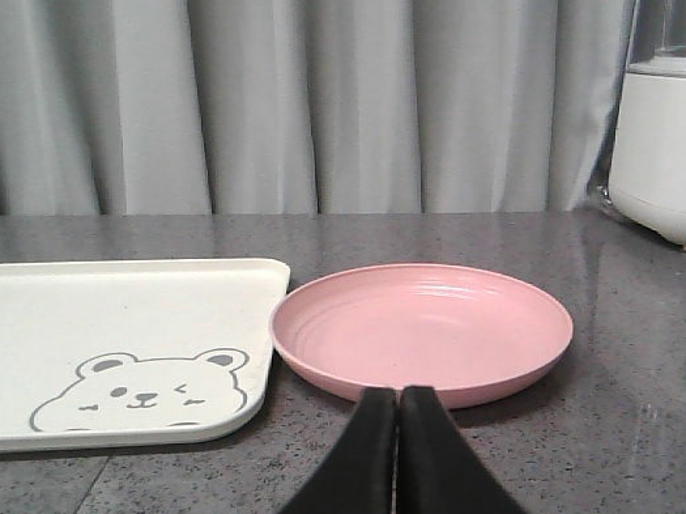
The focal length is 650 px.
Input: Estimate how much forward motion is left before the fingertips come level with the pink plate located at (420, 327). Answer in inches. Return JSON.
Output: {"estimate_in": 12.5}
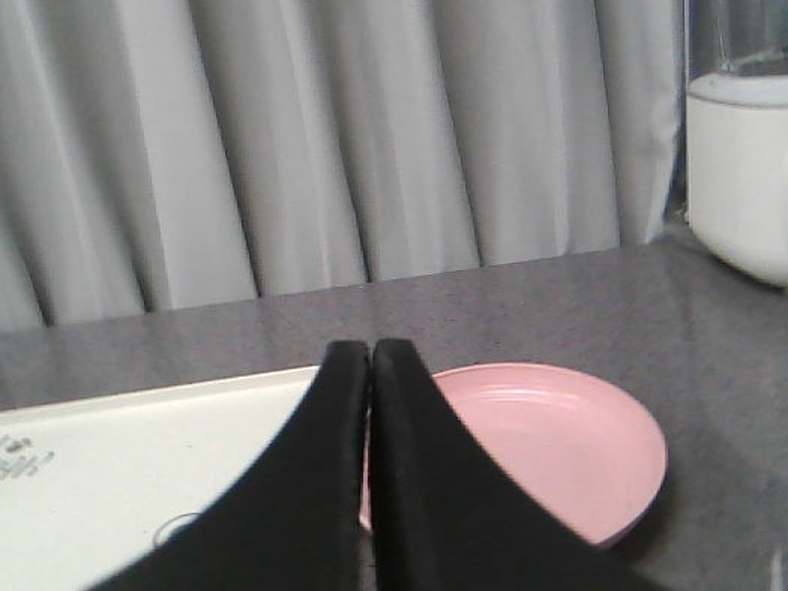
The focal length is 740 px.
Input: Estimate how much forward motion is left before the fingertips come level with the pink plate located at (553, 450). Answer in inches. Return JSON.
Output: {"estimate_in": 11.5}
